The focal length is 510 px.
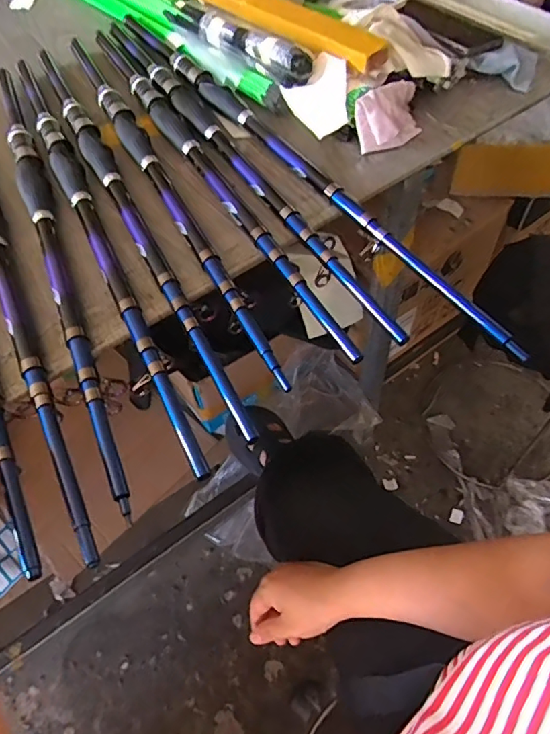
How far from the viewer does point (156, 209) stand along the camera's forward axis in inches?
21.67

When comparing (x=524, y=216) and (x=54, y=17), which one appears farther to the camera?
(x=524, y=216)

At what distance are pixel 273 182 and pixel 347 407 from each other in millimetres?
640

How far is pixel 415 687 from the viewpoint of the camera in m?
0.43

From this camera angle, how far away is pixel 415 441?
1.24 metres

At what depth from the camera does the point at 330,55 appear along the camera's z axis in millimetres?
595

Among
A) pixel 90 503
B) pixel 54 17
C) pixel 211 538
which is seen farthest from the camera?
pixel 211 538

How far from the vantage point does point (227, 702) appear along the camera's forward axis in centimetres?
96.9

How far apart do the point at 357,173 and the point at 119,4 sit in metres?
0.54

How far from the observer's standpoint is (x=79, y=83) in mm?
692

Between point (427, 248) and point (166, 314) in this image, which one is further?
point (427, 248)

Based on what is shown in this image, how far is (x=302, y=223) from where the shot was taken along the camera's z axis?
1.642 feet

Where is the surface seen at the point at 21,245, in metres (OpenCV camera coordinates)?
(-0.265, -0.127, 0.535)

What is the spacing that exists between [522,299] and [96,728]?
1.09m

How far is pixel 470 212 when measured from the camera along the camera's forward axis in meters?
1.06

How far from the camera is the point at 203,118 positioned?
0.61 m

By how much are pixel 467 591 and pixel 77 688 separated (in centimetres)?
90.8

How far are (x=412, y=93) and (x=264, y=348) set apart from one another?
1.281ft

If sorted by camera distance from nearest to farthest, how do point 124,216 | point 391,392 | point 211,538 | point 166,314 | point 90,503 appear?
point 166,314 → point 124,216 → point 90,503 → point 211,538 → point 391,392

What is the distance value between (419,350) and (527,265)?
1.528 feet

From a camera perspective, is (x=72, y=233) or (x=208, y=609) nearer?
(x=72, y=233)

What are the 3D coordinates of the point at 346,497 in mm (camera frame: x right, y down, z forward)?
(80, 145, 572)

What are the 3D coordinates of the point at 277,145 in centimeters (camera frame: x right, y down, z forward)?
(0.3, -24.8, 57.6)
